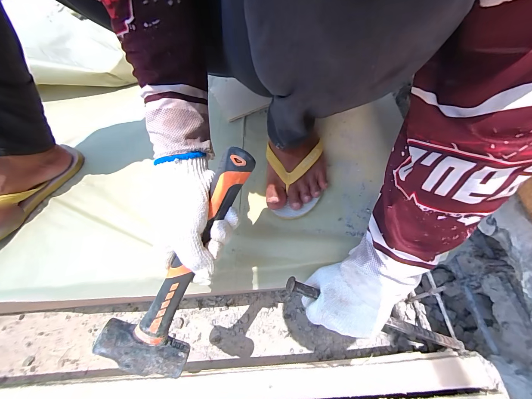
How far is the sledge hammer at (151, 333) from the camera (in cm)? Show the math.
Opposite edges: (254, 160), (118, 365)
Actual size across the line of sight ≈ 29.6 cm
Size in pixels = sqrt((254 - 118)^2 + (365 - 160)^2) = 246 px
Focal length ≈ 250 px
Depth = focal length * actual size / size in pixels = 250 * 29.6 / 246 = 30.1 cm
